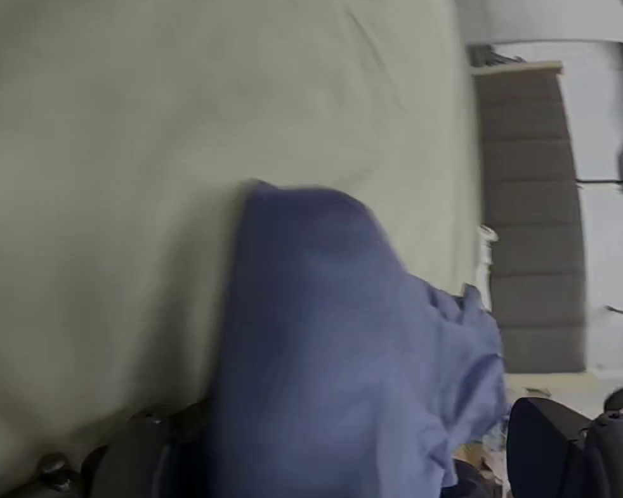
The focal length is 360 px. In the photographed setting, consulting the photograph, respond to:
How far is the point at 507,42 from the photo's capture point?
2.24 meters

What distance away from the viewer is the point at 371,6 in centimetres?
25.6

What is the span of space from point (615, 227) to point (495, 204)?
257.44 inches

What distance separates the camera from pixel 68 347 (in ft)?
0.24

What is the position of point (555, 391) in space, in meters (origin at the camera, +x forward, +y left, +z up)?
(0.843, -0.702, -0.438)

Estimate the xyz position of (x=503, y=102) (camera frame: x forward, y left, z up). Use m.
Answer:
(1.115, -0.684, 0.546)

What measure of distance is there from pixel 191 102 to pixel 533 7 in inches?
133.00

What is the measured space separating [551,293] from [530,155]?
477 mm

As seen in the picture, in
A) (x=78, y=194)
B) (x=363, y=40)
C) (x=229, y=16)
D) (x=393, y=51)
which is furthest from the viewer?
(x=393, y=51)

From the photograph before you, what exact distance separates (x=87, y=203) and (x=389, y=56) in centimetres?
30.2

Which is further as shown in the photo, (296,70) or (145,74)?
(296,70)

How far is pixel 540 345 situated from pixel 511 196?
49.4cm

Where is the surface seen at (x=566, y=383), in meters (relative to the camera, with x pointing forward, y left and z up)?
(0.839, -0.739, -0.416)

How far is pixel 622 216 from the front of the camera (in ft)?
16.66

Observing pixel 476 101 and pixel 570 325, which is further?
pixel 476 101

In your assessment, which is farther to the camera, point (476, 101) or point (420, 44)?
point (476, 101)

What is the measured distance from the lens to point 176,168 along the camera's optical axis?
0.10 meters

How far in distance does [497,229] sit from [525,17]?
243.0cm

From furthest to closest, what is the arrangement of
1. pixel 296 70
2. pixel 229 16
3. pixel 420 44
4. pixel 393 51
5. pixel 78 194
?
1. pixel 420 44
2. pixel 393 51
3. pixel 296 70
4. pixel 229 16
5. pixel 78 194

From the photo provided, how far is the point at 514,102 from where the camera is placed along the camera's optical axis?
1093 mm

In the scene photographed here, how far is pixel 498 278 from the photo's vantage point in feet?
3.32

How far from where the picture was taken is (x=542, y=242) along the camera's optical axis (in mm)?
967

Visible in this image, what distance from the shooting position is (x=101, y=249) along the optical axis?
0.271ft
